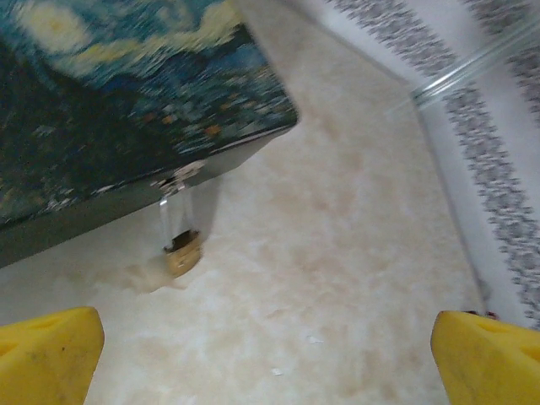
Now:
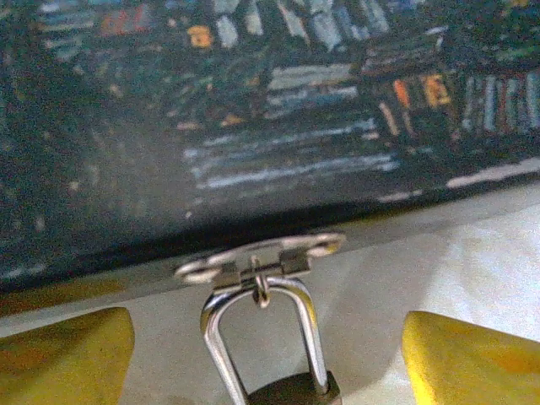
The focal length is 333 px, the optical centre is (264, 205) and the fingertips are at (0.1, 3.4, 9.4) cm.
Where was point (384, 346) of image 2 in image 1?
[206, 226]
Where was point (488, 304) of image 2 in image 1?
[238, 203]
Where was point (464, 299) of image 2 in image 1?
[229, 204]
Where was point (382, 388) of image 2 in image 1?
[209, 241]
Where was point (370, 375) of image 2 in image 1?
[204, 237]
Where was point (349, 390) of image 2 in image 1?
[199, 243]
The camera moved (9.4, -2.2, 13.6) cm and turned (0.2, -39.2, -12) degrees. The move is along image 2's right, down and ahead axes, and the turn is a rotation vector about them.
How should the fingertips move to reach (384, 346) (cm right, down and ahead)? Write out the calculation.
In image 1: (206, 226)
Lens distortion: small
Corrected for the turn = (206, 226) rotated by (-0.2, 39.2, 12) degrees = (445, 243)
Disparity in y = 243 - 346 = -103 px
Pixels from centre = 243 - 205 = 38 px
Depth = (focal length × move down - pixels from centre × move ahead) / disparity = (333 × (-2.2) - 38 × 13.6) / (-103) = (-732.6 - 516.8) / (-103) = -1249.4 / (-103) = 12.1 cm
Right of the camera = (x - centre x) × depth / focal length = (384 - 264) × 12.1 / 333 = 4.4 cm
Down from the camera = (y - centre y) × depth / focal length = (346 - 205) × 12.1 / 333 = 5.1 cm
Offset = (right, down, depth) - fingertips = (4.4, 5.1, 12.1) - (0.1, 3.4, 9.4) = (4.3, 1.7, 2.7) cm
Would closing now pinch that exact spot? no
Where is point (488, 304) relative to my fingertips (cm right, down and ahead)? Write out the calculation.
In image 1: (238, 203)
Lens distortion: small
Corrected for the turn = (238, 203) rotated by (-0.2, 39.2, 12) degrees = (494, 226)
Disparity in y = 226 - 304 = -78 px
Pixels from centre = 226 - 205 = 21 px
Depth = (focal length × move down - pixels from centre × move ahead) / disparity = (333 × (-2.2) - 21 × 13.6) / (-78) = (-732.6 - 285.6) / (-78) = -1018.2 / (-78) = 13.1 cm
Right of the camera ≈ 9.0 cm
Down from the camera ≈ 3.9 cm
Offset = (right, down, depth) - fingertips = (9.0, 3.9, 13.1) - (0.1, 3.4, 9.4) = (8.9, 0.5, 3.7) cm
Would closing now pinch that exact spot? no
